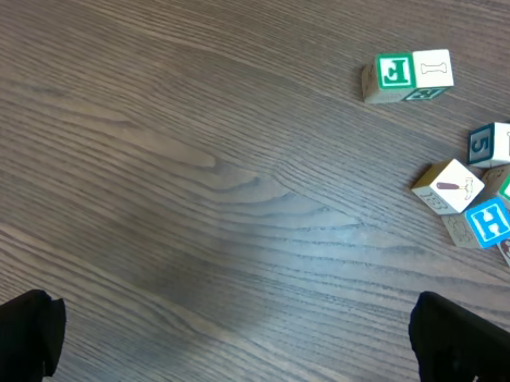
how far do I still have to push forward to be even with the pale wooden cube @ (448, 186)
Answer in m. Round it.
0.17 meters
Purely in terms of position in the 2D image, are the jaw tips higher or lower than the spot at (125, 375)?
higher
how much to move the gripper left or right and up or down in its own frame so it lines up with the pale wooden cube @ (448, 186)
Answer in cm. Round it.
17 centimeters right, 4 centimeters down
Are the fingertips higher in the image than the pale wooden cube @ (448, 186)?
no
